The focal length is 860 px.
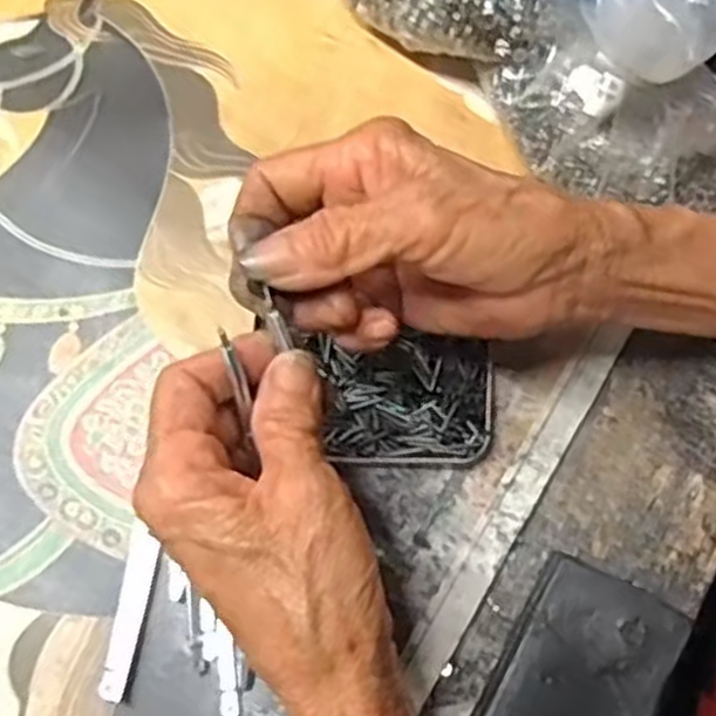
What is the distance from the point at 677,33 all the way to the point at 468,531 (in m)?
0.19

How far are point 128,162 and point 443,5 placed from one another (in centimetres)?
15.1

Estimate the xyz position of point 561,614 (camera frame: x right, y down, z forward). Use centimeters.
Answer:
(7.5, 9.5, 30.6)

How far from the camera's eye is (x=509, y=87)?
367 millimetres

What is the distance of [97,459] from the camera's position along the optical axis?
360 mm

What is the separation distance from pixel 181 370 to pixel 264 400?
2.6 cm

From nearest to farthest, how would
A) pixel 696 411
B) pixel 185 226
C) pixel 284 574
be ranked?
pixel 284 574 < pixel 696 411 < pixel 185 226

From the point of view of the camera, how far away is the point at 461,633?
0.32 meters

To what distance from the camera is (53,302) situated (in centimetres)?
38.2

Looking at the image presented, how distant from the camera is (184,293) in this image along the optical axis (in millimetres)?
376

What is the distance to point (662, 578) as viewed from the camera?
0.32 metres

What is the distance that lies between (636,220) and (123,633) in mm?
239

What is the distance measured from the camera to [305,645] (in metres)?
0.23

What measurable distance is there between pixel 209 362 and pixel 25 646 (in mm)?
147

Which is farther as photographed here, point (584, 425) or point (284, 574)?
point (584, 425)

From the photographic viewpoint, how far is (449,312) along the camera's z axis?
294 mm

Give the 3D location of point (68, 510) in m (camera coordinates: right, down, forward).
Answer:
(-0.110, 0.060, 0.355)

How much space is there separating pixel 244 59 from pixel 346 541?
253 mm

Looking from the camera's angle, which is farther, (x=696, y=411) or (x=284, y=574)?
(x=696, y=411)

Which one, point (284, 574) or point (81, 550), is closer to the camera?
point (284, 574)

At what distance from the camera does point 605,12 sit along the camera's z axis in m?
0.28

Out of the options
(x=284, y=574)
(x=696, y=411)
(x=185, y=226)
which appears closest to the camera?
(x=284, y=574)

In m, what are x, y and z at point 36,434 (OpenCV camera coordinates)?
(-0.125, 0.032, 0.367)
